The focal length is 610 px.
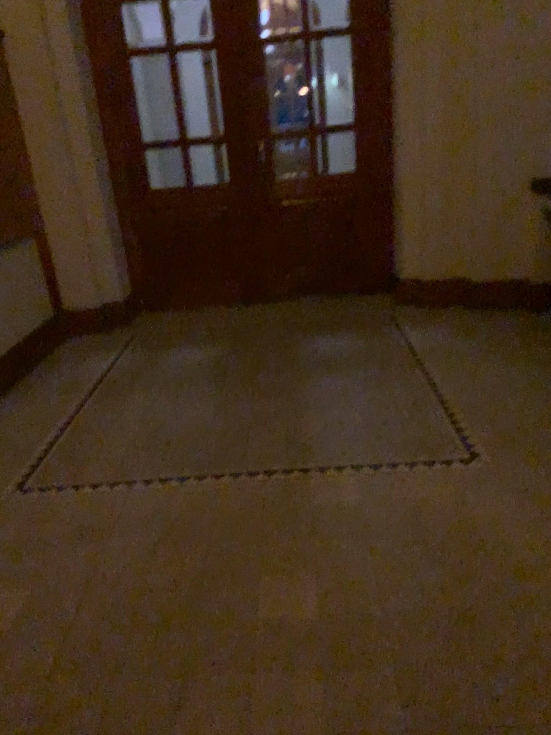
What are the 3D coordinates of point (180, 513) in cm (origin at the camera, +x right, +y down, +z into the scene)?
(-39, 64, 251)

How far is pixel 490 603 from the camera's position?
190 cm

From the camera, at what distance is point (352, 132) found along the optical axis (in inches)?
196

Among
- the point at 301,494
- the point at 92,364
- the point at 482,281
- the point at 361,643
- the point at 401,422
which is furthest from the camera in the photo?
the point at 482,281

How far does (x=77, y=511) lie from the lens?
2.59m

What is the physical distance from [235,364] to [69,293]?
169 cm

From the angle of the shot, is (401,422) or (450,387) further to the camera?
(450,387)

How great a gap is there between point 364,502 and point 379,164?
133 inches

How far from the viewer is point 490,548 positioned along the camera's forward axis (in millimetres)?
2141

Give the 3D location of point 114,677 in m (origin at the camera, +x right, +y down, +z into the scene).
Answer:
(-0.46, 0.92, 1.76)

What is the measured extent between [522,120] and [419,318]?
1553 mm

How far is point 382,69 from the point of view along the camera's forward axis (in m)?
4.68

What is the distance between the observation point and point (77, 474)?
2895 millimetres

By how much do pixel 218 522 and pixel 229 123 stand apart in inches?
143

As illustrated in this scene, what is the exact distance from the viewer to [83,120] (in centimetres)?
471

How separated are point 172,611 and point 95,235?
12.0ft

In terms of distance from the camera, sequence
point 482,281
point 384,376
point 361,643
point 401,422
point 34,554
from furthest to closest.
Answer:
1. point 482,281
2. point 384,376
3. point 401,422
4. point 34,554
5. point 361,643

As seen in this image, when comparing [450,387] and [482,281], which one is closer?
[450,387]

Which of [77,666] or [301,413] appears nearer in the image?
[77,666]

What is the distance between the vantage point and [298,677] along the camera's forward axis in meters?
1.71

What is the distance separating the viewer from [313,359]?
4078 mm

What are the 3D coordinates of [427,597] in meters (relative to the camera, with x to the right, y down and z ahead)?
(0.49, 0.76, 1.95)

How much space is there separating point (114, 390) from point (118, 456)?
916 millimetres
